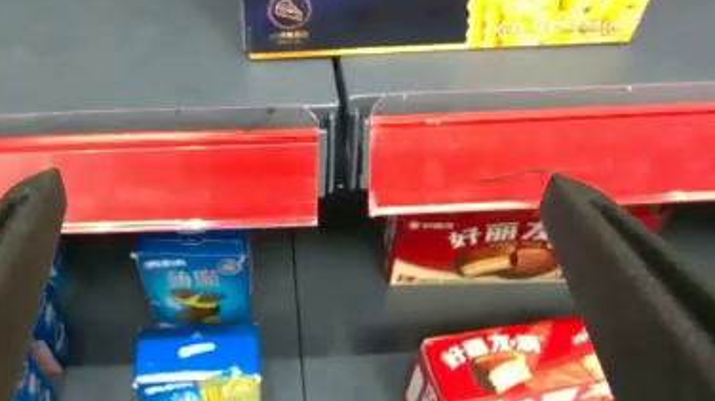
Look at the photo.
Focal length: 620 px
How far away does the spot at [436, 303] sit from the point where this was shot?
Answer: 25.9 inches
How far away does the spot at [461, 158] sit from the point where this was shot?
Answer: 10.2 inches
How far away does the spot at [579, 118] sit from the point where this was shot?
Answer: 10.2 inches
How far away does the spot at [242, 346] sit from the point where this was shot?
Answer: 18.9 inches
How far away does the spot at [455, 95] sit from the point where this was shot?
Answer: 10.0 inches
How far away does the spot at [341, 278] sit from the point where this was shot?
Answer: 26.2 inches
